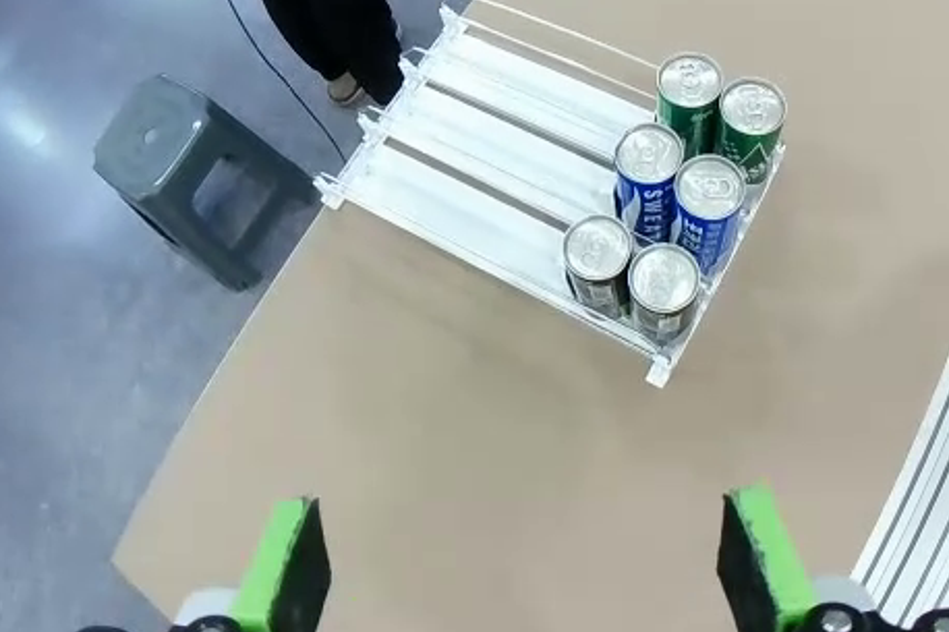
Could you tell me whether the can at [678, 197] would fit into a gap 9 centimeters wide?
1: No
2: Yes
2: Yes
closer one? the dispenser at [471, 146] / the can at [678, 197]
1: the dispenser
2: the can
2: the can
